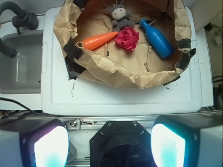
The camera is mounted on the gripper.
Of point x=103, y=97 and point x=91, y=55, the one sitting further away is point x=103, y=97.
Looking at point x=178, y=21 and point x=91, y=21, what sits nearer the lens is point x=178, y=21.
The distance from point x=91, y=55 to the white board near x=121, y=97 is 16.1 cm.
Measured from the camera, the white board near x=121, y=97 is 31.2 cm away.
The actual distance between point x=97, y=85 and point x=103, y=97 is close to 3.7 cm.
